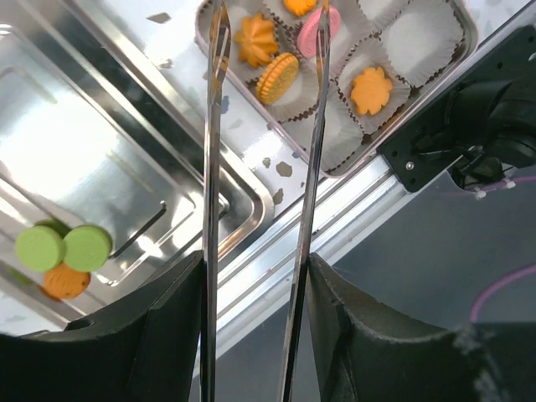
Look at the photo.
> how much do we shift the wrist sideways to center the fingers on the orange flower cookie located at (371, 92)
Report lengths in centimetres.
Right: 10.4 cm
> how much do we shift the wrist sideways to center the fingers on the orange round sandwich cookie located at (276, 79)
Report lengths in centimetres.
Right: 1.2 cm
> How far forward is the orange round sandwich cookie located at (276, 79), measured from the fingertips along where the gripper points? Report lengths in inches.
6.9 in
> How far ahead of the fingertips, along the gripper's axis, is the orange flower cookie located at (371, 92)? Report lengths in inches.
8.1 in
